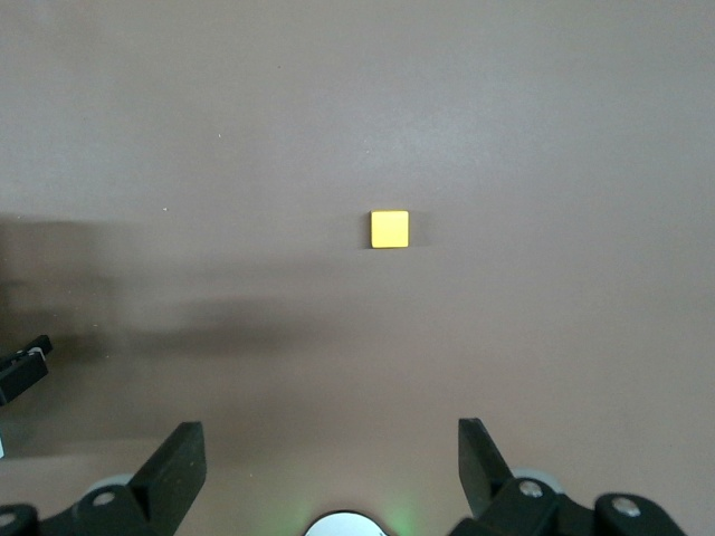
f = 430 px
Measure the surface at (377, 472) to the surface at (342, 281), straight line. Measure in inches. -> roughly 13.2 inches
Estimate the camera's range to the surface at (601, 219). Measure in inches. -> 25.7 inches from the camera.
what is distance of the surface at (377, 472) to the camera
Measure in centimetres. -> That's 72.8 centimetres.
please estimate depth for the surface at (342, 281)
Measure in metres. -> It's 0.670 metres away.
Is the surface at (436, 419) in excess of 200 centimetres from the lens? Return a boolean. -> False
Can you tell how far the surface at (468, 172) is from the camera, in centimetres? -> Estimated at 63.9 centimetres.
